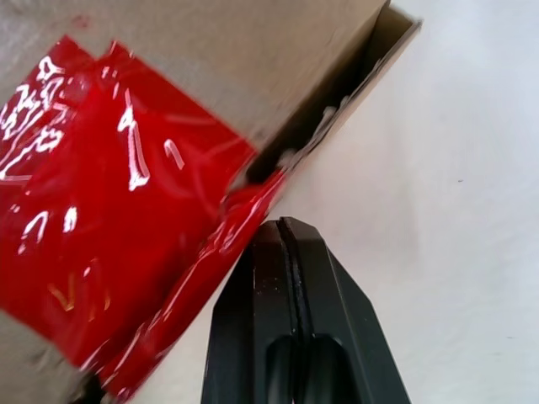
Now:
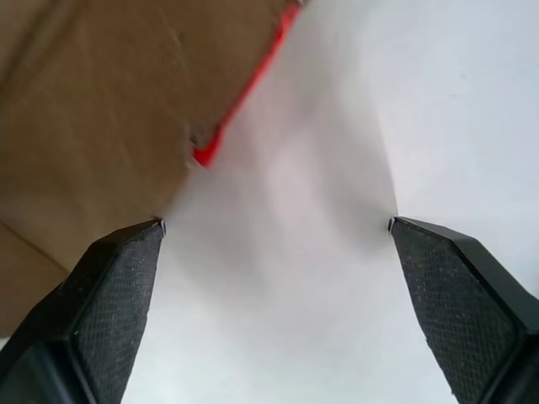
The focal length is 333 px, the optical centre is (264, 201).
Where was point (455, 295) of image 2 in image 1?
on the gripper
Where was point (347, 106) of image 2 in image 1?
[417, 359]
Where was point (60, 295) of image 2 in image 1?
on the gripper
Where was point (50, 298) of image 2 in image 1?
on the gripper
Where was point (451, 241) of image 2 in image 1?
on the gripper
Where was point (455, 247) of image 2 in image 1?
on the gripper
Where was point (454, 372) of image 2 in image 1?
on the gripper
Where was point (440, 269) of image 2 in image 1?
on the gripper
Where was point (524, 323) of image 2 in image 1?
on the gripper
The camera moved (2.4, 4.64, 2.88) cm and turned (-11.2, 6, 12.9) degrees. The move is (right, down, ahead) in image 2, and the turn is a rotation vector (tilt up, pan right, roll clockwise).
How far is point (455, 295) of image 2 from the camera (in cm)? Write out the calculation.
Same point in image 1: it moves with the camera, so can't triangulate
Depth by eye ≈ 7.0 cm
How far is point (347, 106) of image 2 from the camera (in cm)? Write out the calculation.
Same point in image 1: (417, 359)
Lens distortion: small
With the camera's turn undone = (417, 359) rotated by (11.2, -6, -12.9) degrees = (390, 251)
Parallax in y = 251 - 106 = 145 px
Pixels from centre = 251 - 201 = 50 px
Depth = (focal length · move down - pixels from centre · move ahead) / parallax = (333 · 4.64 - 50 · 2.88) / 145 = (1545.12 - 144) / 145 = 1401.12 / 145 = 9.7 cm
